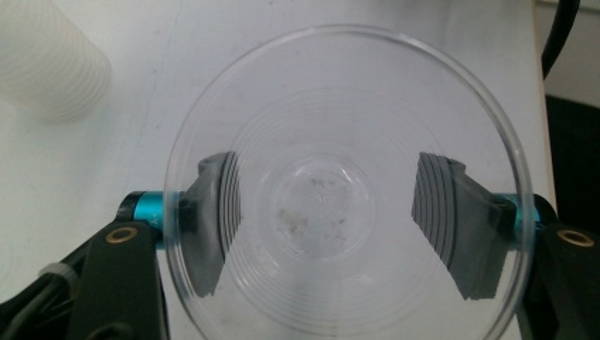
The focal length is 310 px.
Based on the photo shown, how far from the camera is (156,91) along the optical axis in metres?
0.24

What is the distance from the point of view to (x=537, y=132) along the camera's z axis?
0.23 metres

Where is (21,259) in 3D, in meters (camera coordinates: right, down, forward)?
(-0.188, 0.060, 0.206)

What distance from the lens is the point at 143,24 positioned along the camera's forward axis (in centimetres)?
26.1

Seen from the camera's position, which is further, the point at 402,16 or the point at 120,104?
the point at 402,16

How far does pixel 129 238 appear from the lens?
0.07 m

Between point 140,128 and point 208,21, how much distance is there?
10.8 cm

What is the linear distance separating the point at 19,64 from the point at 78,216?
0.10 meters

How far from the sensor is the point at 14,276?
0.20 m

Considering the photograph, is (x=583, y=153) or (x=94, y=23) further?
(x=583, y=153)

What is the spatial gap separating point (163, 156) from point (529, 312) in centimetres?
22.4

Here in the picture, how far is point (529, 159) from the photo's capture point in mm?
222

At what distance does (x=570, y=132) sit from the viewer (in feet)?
1.14

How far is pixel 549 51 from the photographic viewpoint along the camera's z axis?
0.852 ft

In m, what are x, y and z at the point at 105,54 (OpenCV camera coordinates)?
(-0.162, -0.096, 0.253)

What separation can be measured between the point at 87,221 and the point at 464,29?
330 mm

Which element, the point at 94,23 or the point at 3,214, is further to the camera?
the point at 94,23
